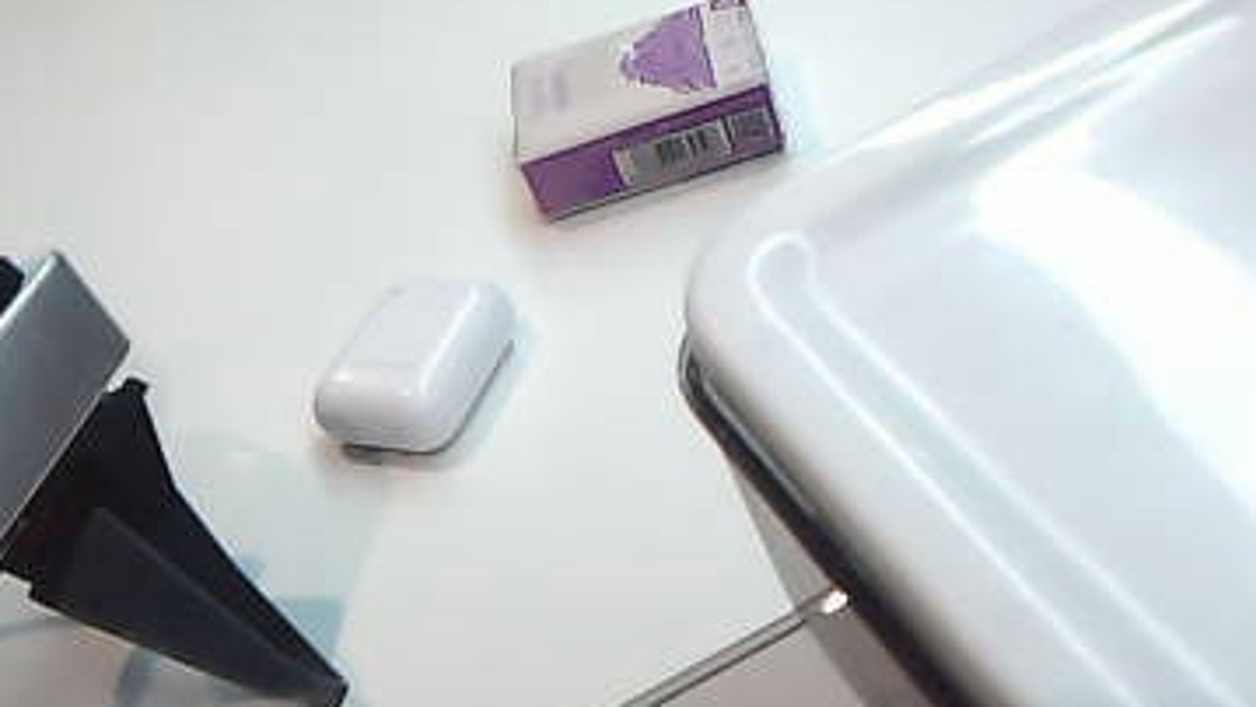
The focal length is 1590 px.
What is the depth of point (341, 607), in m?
0.39
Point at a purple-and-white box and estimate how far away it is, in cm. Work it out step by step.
Location: (634, 110)
Edges: (516, 146), (763, 69)
Span in pixels = sqrt((763 - 516)**2 + (146 - 69)**2) = 259 px
Actual span ~ 7.3 cm
Depth = focal length * actual span / span in pixels = 1590 * 7.3 / 259 = 44.8 cm
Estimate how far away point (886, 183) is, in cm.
17.6
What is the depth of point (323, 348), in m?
0.47
